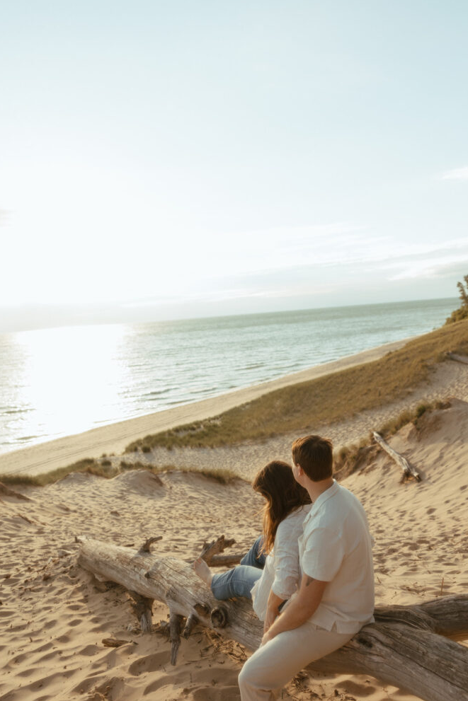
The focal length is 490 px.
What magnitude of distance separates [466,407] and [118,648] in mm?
11903

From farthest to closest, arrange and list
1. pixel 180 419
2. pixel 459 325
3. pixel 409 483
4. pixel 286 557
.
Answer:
pixel 459 325 → pixel 180 419 → pixel 409 483 → pixel 286 557

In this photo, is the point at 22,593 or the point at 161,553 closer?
the point at 22,593

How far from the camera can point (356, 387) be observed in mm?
27519

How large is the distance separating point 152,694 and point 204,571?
3.29 feet

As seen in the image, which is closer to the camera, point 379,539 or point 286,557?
point 286,557

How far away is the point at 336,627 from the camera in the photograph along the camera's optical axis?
3026 millimetres

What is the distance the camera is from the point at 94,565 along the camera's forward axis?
21.8 ft

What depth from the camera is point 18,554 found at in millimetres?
8096

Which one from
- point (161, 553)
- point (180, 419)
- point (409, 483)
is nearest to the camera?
point (161, 553)

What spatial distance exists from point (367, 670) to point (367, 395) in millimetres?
22792

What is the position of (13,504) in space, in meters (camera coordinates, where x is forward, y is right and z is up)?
(12.02, -5.40, -3.79)

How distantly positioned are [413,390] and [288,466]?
856 inches

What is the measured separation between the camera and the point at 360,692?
3.91 metres

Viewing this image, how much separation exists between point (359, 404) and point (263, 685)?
72.0 feet

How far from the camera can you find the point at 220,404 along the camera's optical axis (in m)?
33.6

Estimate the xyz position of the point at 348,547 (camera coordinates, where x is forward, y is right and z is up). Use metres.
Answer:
(2.89, 0.68, -1.17)

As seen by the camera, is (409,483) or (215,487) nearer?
(409,483)

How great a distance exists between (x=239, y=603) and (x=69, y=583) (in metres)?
3.51

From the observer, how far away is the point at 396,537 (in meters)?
8.96

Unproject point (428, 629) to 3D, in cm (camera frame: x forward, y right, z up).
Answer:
(344, 136, -196)

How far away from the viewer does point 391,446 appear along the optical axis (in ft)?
46.5

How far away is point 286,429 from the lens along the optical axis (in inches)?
924
